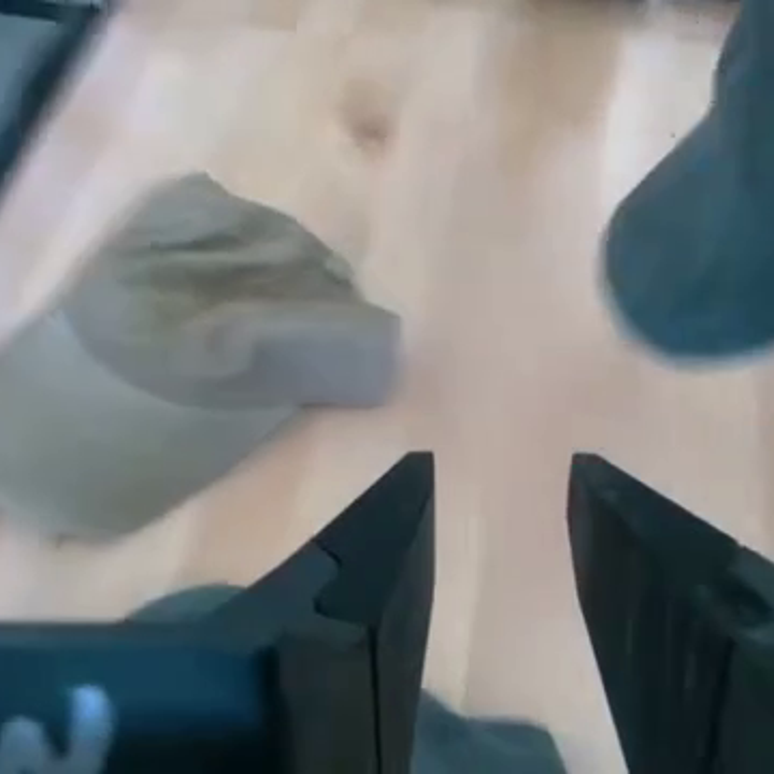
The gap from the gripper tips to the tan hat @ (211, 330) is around 26.0 centimeters.
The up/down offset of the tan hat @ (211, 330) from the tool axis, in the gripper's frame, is 3.8 centimeters down.
